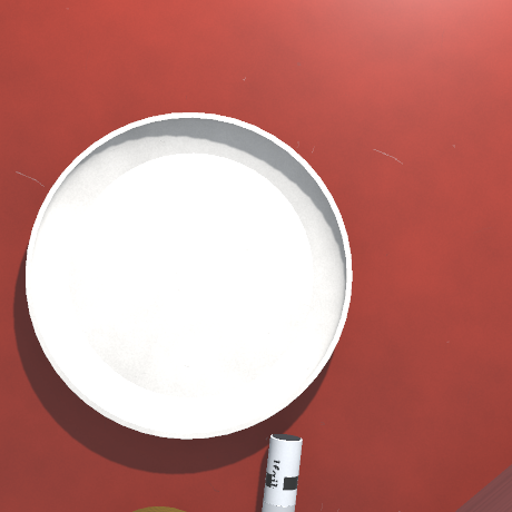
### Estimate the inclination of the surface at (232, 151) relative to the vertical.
71 deg

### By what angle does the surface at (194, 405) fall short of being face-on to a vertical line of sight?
19 deg

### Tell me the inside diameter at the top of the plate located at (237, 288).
14.0 cm

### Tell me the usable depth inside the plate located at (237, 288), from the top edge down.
0.8 cm

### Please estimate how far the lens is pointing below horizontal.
86 deg

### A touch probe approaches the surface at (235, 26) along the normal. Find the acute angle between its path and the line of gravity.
0 deg

